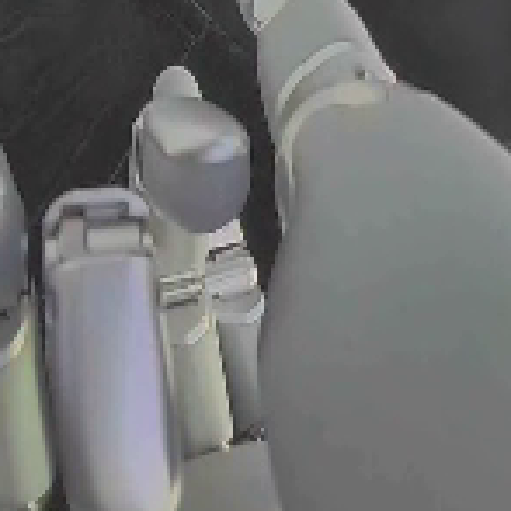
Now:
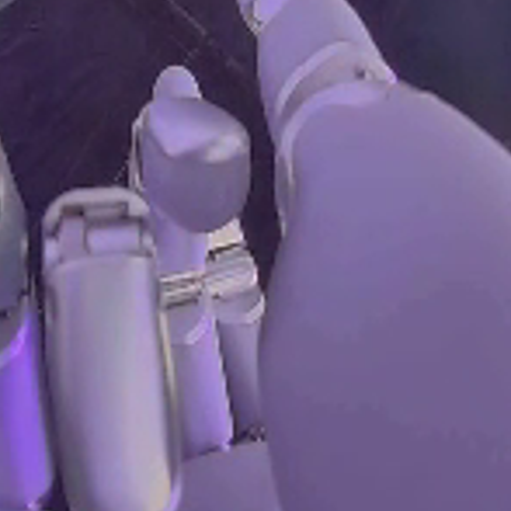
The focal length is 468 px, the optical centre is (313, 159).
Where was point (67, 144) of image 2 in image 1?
[71, 131]
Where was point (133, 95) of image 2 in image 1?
[137, 85]
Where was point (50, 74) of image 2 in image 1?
[55, 59]
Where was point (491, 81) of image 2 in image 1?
[495, 73]
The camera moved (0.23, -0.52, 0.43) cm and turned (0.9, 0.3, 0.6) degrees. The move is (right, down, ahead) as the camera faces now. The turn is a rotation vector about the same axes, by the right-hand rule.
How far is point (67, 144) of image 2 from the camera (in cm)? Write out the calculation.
Match in image 1: (71, 131)
Lens distortion: too large to triangulate
Depth by eye ≈ 68.7 cm
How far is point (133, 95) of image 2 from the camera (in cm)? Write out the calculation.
Match in image 1: (137, 85)
Lens distortion: too large to triangulate
Depth by eye ≈ 76.4 cm
